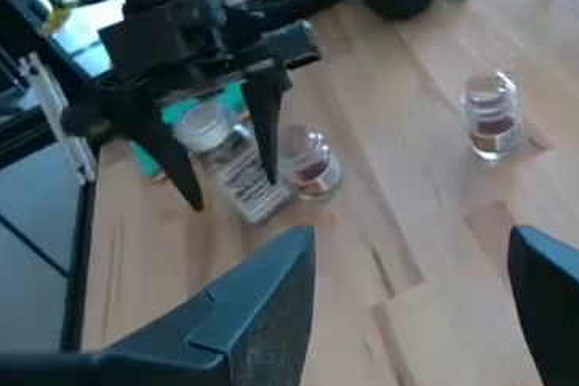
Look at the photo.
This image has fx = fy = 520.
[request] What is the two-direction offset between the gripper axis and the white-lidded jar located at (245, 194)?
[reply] 10.9 centimetres to the left / 12.0 centimetres down.
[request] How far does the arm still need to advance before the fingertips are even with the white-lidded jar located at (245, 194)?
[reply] 28.6 centimetres.
